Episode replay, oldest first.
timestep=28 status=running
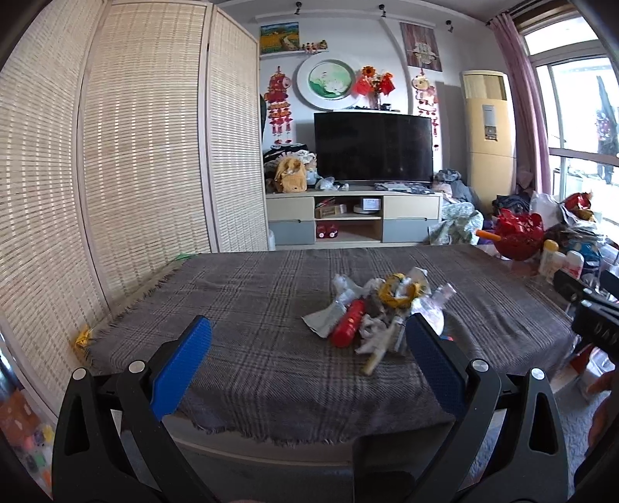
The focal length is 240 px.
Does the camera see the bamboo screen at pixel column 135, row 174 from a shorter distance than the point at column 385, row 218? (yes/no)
yes
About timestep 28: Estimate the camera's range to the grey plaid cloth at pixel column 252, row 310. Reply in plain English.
The grey plaid cloth at pixel column 252, row 310 sits about 0.427 m away.
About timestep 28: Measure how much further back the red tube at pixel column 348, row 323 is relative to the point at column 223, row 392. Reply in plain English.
It's 0.080 m deeper.
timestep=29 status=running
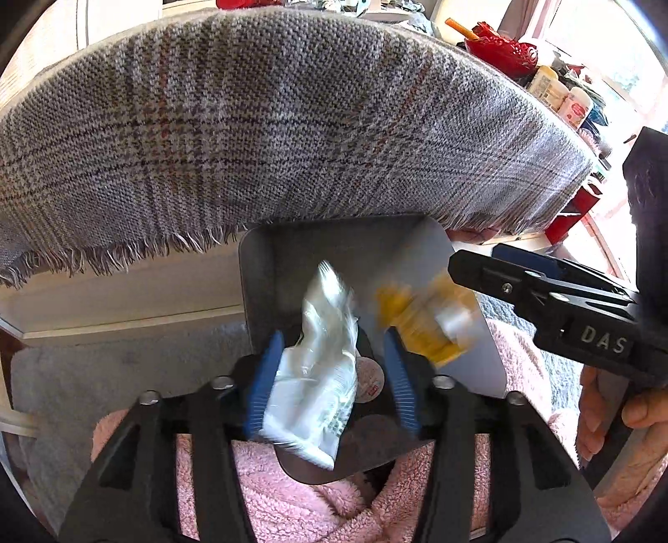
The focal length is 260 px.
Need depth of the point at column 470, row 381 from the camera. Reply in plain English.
It's roughly 0.167 m from the lens.
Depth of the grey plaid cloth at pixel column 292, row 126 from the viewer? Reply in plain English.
It's about 0.112 m away.
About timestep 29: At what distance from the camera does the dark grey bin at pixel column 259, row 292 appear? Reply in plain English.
Maybe 0.167 m.
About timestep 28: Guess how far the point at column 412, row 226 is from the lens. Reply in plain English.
About 1.645 m.
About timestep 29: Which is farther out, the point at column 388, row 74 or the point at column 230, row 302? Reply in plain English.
The point at column 230, row 302 is further away.
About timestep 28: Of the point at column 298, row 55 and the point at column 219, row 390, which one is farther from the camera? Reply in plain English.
The point at column 298, row 55 is deeper.
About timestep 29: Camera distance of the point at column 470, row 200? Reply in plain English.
0.226 m from the camera.
